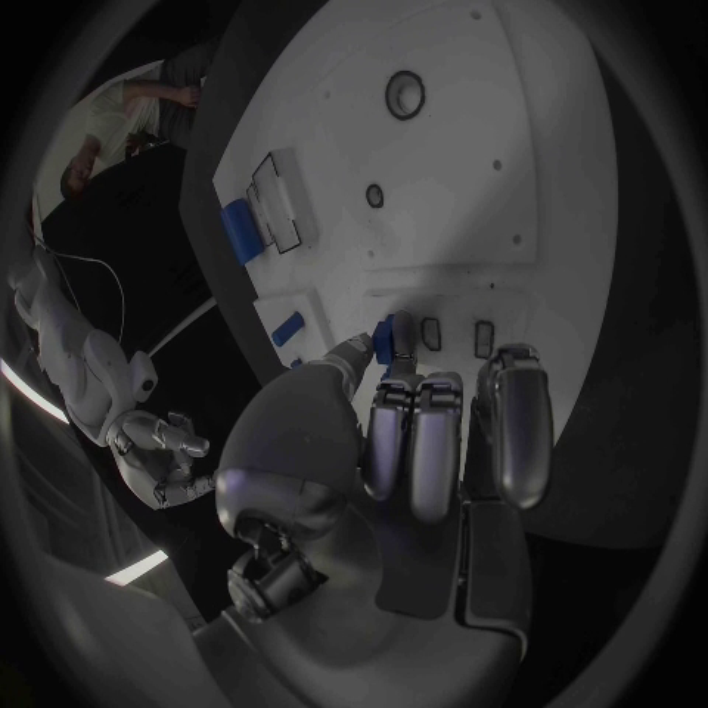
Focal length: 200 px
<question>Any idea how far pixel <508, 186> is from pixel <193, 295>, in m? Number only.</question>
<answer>1.574</answer>
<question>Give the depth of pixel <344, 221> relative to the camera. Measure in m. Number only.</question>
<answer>0.137</answer>
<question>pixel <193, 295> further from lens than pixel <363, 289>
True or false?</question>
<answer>True.</answer>
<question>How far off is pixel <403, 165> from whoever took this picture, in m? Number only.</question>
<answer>0.087</answer>
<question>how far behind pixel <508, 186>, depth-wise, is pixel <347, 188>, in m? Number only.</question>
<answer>0.052</answer>
